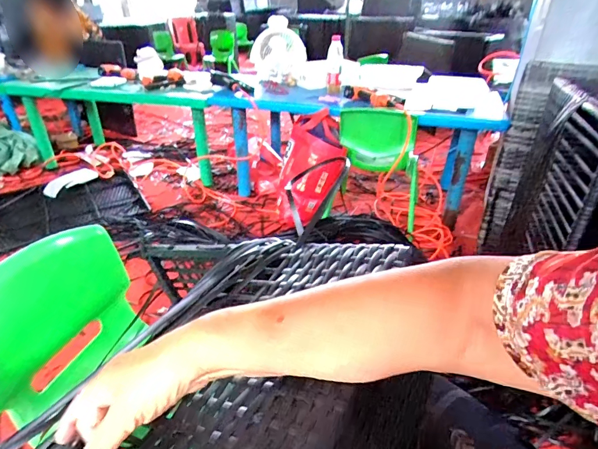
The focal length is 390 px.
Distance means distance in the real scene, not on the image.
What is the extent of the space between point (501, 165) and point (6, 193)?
7.476 ft

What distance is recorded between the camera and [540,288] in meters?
0.248

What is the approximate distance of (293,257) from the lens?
0.506 m

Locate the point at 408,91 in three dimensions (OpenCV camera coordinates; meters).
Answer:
(0.476, -0.580, 1.705)

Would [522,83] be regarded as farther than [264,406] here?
Yes

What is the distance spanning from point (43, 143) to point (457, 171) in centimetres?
206.2

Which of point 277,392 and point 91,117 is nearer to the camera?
point 277,392

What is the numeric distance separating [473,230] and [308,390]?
1456 millimetres

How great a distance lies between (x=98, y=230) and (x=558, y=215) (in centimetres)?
116.0

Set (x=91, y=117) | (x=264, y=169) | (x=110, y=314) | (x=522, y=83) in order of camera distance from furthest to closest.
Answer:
(x=91, y=117)
(x=264, y=169)
(x=522, y=83)
(x=110, y=314)

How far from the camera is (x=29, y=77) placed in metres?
2.054

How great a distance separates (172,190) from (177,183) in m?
0.066

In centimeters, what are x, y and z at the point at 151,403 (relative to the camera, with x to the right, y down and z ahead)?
(-11.1, 13.5, 29.5)

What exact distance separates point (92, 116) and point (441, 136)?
6.783 feet

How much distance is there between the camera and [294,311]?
0.999 ft

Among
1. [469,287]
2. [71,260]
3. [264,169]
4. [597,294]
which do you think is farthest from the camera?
[264,169]

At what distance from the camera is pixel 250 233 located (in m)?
1.640

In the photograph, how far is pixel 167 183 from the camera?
1.999m

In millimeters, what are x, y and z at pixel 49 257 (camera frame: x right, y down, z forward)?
(-412, 54, 646)

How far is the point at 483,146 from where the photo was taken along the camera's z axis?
2.207 m

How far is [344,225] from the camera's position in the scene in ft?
4.956

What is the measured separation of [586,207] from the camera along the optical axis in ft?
2.138

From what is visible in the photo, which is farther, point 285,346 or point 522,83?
point 522,83
